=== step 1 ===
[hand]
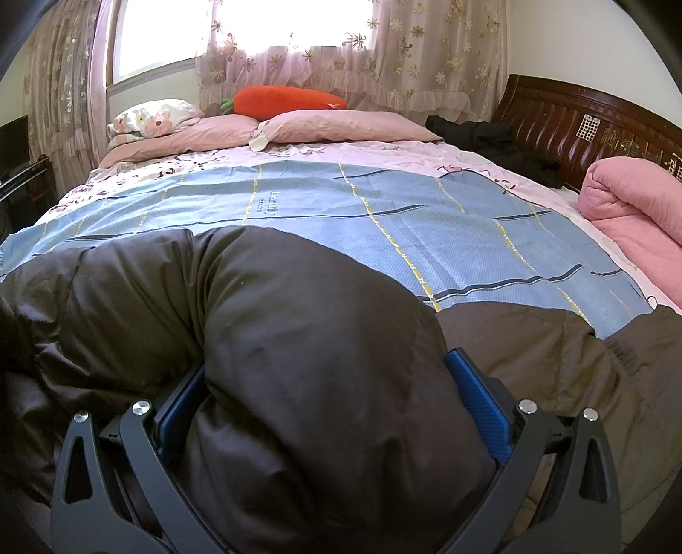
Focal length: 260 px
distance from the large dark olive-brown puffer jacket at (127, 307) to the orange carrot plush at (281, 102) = 111 centimetres
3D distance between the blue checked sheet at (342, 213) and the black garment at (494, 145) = 76 centimetres
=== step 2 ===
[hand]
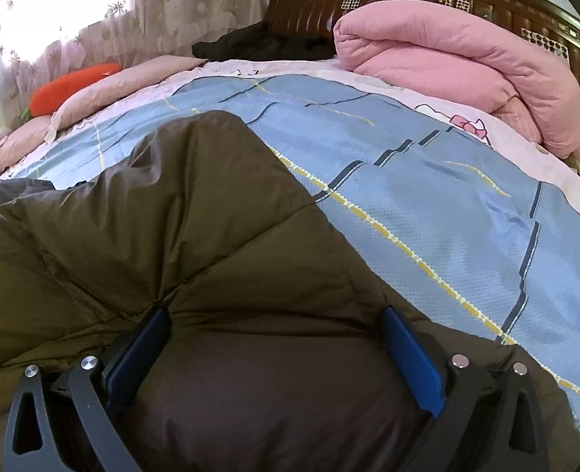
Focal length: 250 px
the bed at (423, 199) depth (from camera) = 17 centimetres
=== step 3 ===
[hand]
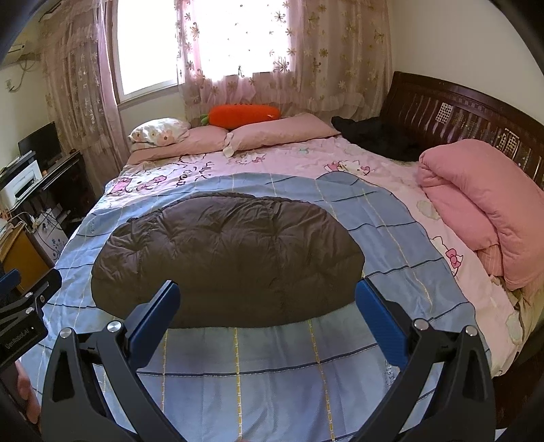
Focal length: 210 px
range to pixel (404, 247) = 51 centimetres
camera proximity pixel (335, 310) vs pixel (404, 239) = pixel (335, 310)
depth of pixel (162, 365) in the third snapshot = 30 centimetres
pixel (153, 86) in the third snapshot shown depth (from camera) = 119 centimetres
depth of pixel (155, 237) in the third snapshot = 41 centimetres
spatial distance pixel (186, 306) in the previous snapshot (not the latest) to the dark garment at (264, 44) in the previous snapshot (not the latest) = 98 centimetres
